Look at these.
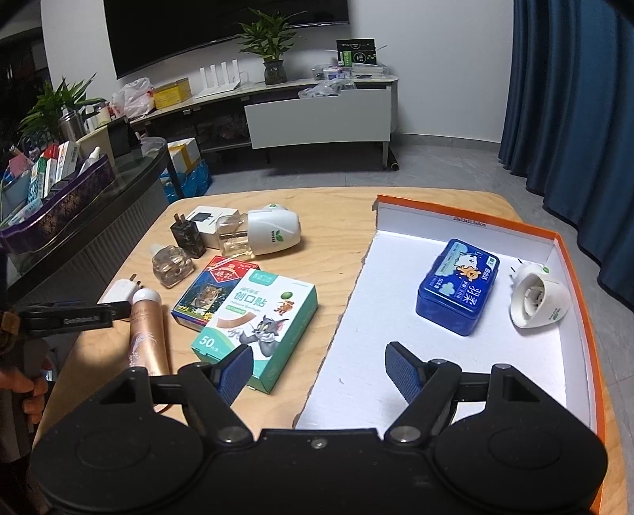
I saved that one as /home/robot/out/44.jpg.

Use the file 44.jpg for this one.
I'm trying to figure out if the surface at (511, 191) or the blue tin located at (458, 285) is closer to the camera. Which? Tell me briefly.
The blue tin located at (458, 285) sits closer.
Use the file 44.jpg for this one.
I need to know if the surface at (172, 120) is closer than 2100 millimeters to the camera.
Yep.
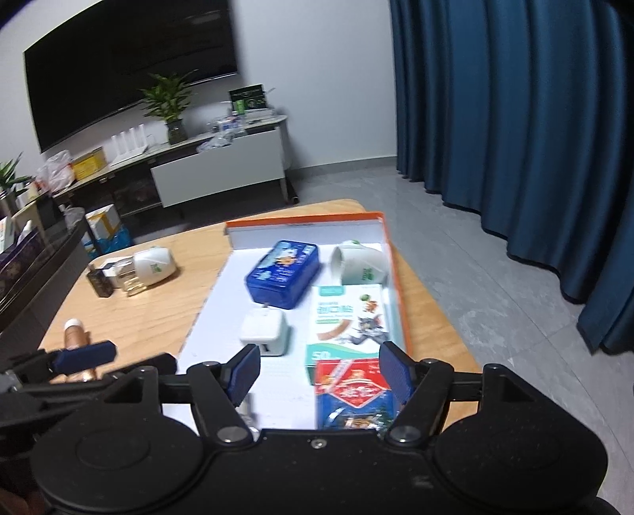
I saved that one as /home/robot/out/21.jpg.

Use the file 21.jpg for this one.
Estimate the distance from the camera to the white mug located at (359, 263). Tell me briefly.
Roughly 306 millimeters from the viewpoint.
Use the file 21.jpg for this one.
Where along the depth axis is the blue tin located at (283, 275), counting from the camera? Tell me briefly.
I'd say 318 millimeters.
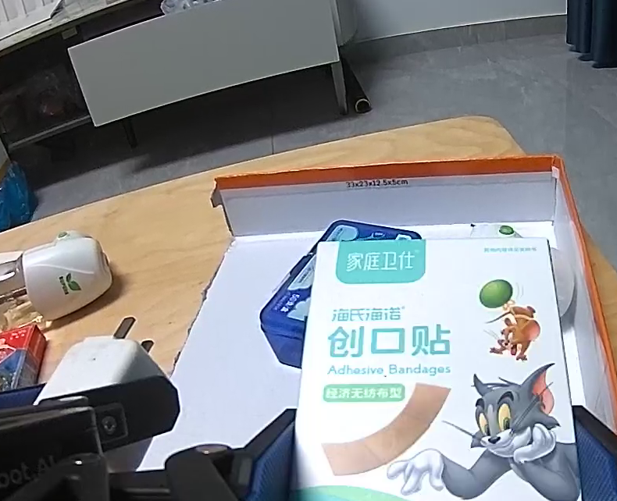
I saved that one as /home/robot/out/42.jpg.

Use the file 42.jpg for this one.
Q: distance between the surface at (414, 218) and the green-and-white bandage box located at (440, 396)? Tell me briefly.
Best guess: 250 millimeters.
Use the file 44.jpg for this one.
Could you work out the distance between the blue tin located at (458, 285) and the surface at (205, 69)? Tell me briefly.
About 1699 millimeters.
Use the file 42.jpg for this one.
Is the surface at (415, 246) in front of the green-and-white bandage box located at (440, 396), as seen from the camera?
Nope.
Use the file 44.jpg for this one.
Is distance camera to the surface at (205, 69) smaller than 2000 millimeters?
Yep.
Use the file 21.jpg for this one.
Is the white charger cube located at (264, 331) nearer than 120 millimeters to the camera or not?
Nope.
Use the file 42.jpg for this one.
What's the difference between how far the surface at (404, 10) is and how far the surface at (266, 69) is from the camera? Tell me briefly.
Something like 371 millimeters.
